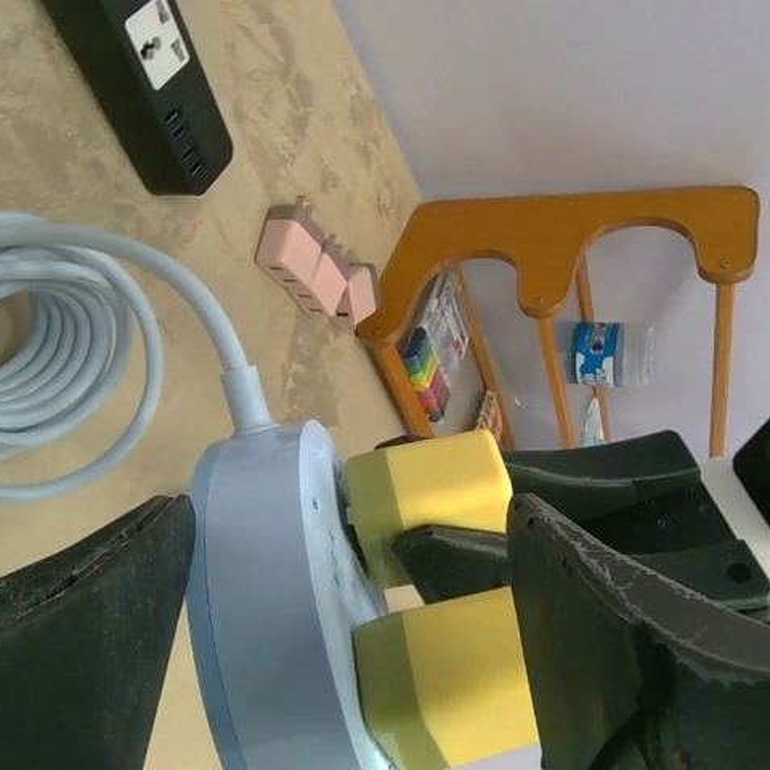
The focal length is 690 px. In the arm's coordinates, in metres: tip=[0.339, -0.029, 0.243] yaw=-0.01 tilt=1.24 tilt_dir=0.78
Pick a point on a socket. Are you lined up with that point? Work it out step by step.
Socket: pixel (125, 36)
Going straight down, the gripper lands at: (296, 501)
Gap right in the picture ≈ 0.119 m, after correcting for the viewing angle (in raw pixels, the point is left of the landing spot)
Gap up in the picture ≈ 0.174 m
Picture right, in the arm's axes = (cos(yaw), sin(yaw)) = (cos(-0.01), sin(-0.01)) = (1.000, -0.010)
Picture up, in the arm's axes = (-sin(yaw), cos(yaw)) = (0.010, 1.000)
Move = gap right · picture right + gap up · picture up = 0.119 · (1.000, -0.010) + 0.174 · (0.010, 1.000) = (0.121, 0.173) m
Target = tip + move = (0.339, -0.029) + (0.121, 0.173) = (0.460, 0.144) m
Length of the move = √(0.121² + 0.173²) = 0.211 m
Lined up (within 0.02 m)? 0.211 ≥ 0.02, so no
